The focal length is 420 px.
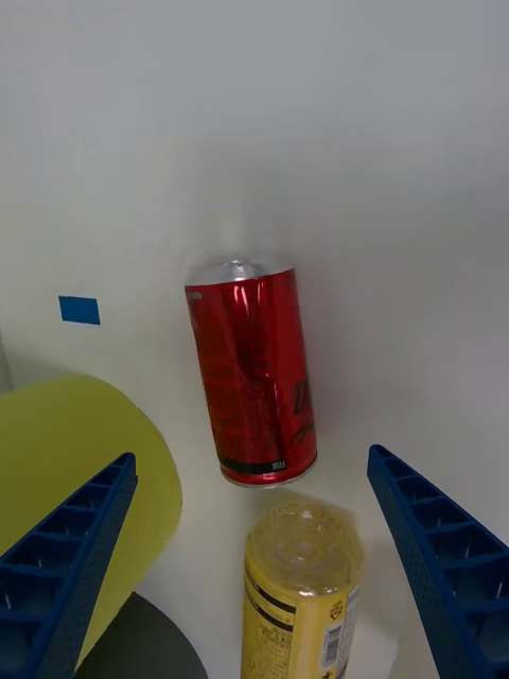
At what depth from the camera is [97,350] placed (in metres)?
0.30

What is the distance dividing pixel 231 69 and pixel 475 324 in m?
0.16

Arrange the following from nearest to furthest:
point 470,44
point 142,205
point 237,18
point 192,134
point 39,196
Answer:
point 470,44, point 237,18, point 192,134, point 142,205, point 39,196

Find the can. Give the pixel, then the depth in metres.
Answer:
[252,375], 0.185 metres

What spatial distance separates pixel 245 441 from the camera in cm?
19.4

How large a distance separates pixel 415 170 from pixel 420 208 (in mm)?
16

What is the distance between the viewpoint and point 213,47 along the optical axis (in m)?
0.20

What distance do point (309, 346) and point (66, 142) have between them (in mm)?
195

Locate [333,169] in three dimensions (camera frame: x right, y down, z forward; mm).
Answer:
(37, -79, 190)

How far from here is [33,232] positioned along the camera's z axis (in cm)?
29.2

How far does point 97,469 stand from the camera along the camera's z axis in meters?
0.25

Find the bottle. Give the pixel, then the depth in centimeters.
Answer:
(297,594), 19.3 centimeters

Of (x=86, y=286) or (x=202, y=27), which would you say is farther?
(x=86, y=286)

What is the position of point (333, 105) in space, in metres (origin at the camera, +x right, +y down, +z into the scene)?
(0.036, -0.104, 0.182)

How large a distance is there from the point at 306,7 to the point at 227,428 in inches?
7.41

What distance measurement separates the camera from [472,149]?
0.539 feet

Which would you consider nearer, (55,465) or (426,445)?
(426,445)

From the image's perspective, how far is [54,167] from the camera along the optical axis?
26.5 centimetres

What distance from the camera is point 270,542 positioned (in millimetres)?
218
